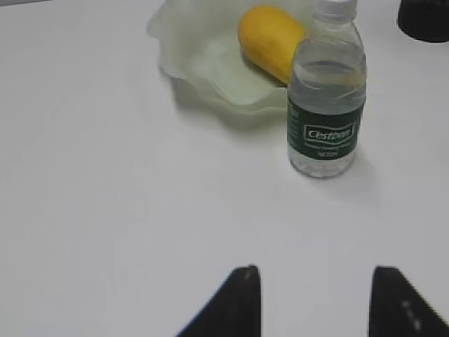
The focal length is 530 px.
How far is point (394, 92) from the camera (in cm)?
56.0
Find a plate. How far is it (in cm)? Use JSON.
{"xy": [192, 26], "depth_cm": 57.1}
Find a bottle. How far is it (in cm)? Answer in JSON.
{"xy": [329, 68], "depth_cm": 39.2}
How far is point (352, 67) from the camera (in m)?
0.39
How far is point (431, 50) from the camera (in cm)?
61.5
